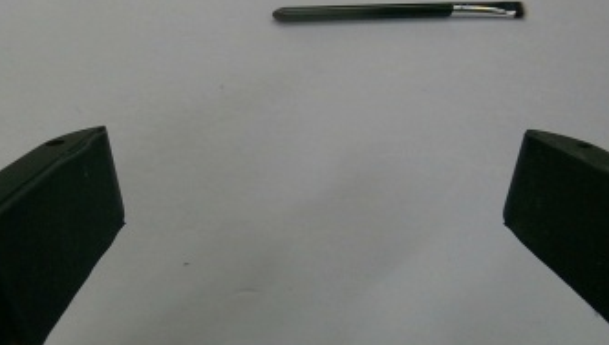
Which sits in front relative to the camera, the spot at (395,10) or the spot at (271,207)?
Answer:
the spot at (271,207)
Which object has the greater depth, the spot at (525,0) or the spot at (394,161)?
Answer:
the spot at (525,0)
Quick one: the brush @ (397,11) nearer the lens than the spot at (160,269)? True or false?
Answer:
false
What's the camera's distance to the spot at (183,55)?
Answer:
roughly 197 mm
